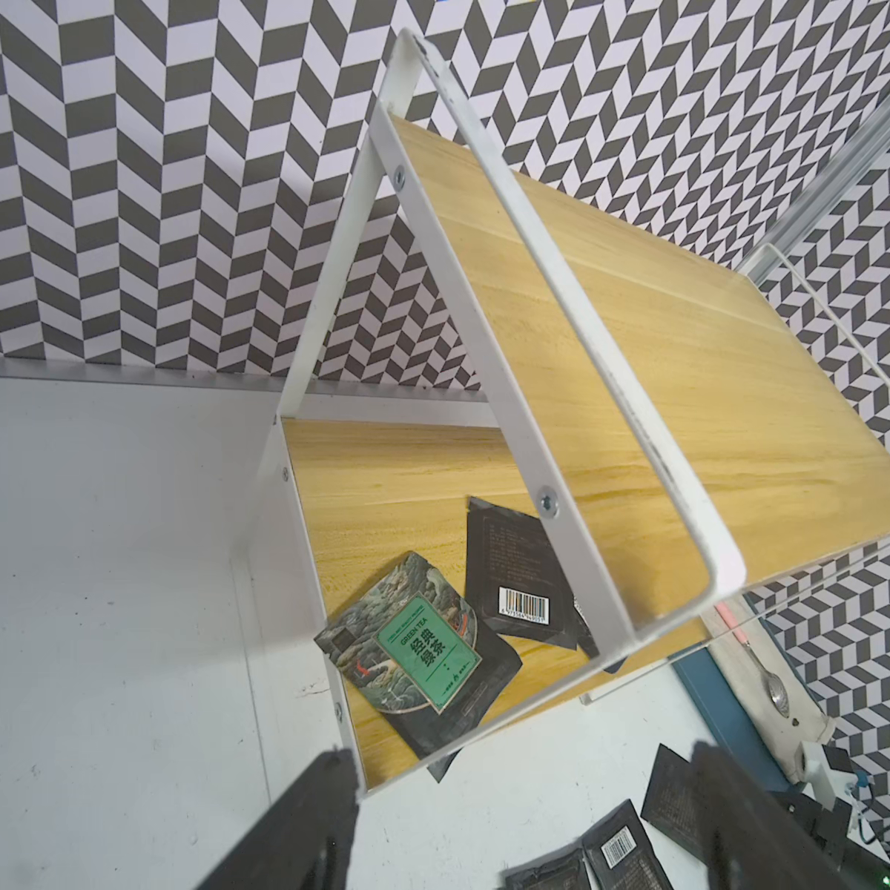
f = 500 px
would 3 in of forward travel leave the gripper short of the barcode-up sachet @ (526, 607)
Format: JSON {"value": true}
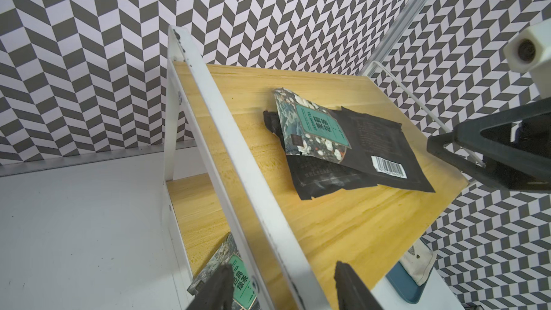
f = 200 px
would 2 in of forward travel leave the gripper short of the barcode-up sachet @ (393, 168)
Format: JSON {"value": true}
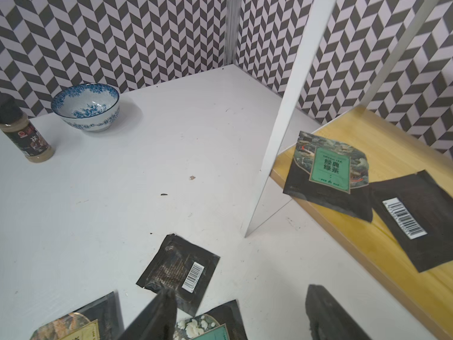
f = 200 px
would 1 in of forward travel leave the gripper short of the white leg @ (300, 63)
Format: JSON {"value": true}
